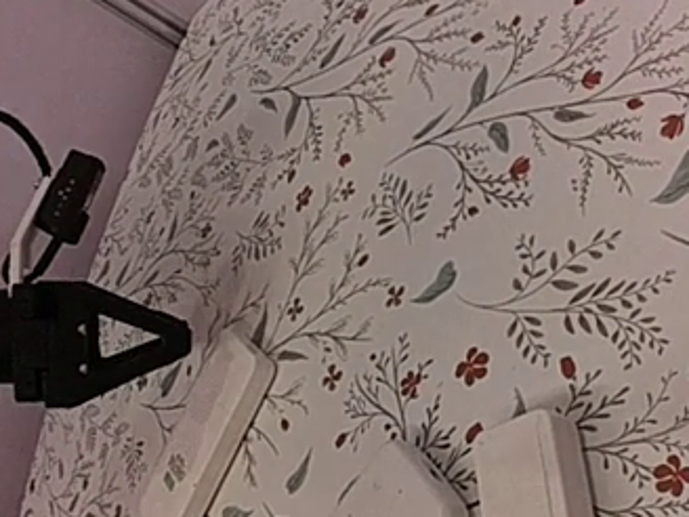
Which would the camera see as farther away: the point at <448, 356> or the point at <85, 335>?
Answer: point at <85, 335>
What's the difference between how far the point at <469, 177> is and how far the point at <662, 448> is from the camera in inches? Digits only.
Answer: 5.0
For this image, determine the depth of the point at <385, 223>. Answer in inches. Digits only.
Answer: 15.1
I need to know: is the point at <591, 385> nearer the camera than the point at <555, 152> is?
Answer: yes
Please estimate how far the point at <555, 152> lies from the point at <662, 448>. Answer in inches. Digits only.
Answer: 5.7
